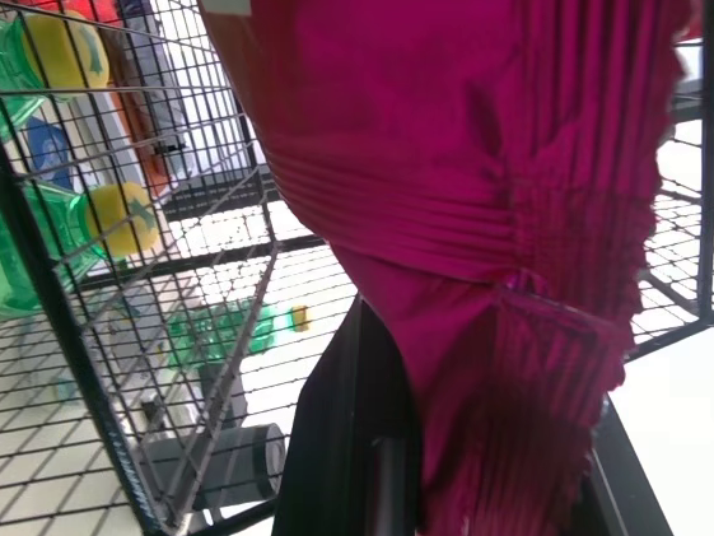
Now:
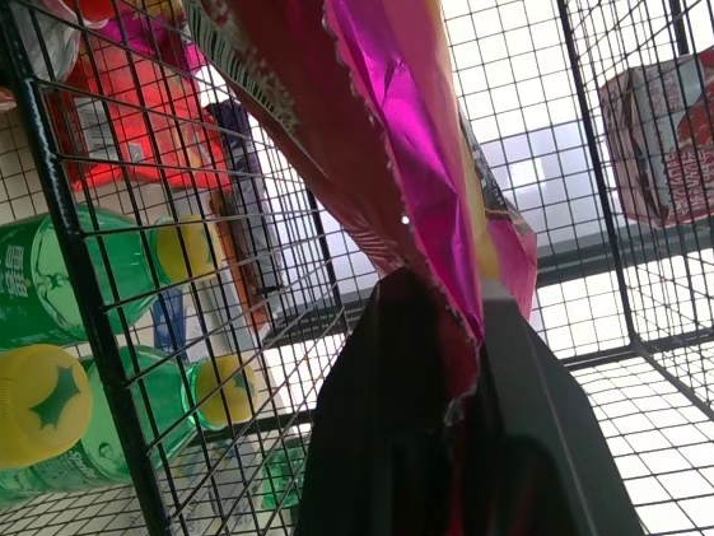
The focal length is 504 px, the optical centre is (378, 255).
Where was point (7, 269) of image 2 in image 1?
out of view
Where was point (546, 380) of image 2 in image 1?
on the gripper
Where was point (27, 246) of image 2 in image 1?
out of view
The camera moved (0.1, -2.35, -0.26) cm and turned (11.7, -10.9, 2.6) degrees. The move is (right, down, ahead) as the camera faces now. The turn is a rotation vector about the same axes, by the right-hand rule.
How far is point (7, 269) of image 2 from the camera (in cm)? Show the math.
Match in image 1: out of view, so can't triangulate
Depth by eye ≈ 21.1 cm
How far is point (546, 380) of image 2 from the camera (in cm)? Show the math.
Match in image 1: it moves with the camera, so can't triangulate
Depth by eye ≈ 6.5 cm
